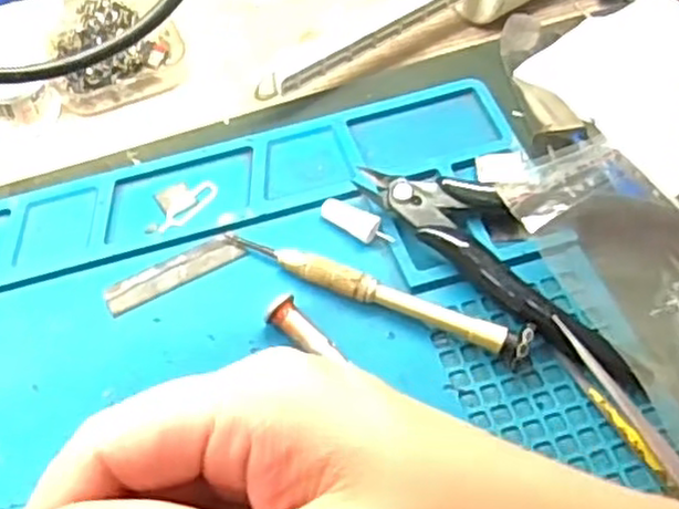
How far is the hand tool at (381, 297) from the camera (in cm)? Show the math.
Edge pixels: (229, 242), (531, 346)
Physical span parallel to the image plane ≈ 11.8 cm
Span in the image = sqrt((531 - 229)^2 + (346 - 242)^2) = 319 px
Focal length ≈ 770 px
Depth = focal length * physical span / span in the image = 770 * 11.8 / 319 = 28.5 cm
